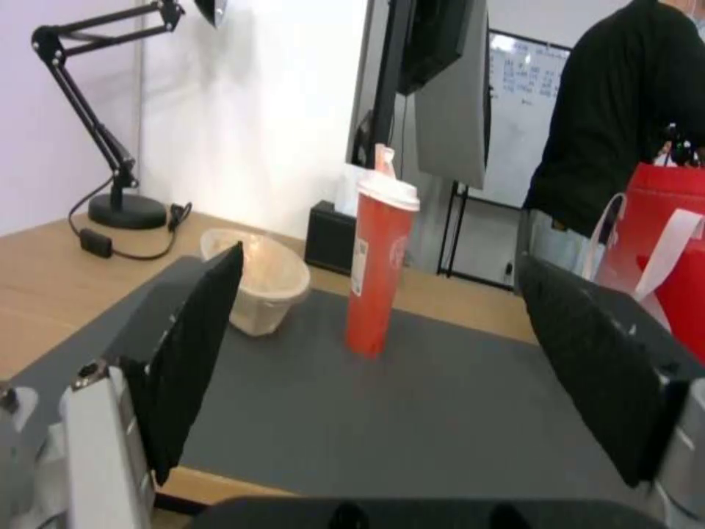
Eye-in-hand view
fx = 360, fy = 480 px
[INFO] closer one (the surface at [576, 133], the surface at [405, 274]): the surface at [405, 274]
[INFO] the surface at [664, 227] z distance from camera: 44.8 centimeters
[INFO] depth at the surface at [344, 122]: 88.6 centimeters
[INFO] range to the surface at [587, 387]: 9.6 centimeters
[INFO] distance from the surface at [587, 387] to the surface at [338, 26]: 87.9 centimeters
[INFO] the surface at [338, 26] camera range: 84.6 centimeters
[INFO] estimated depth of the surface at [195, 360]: 9.9 centimeters
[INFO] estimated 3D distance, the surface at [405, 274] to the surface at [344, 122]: 32.0 centimeters
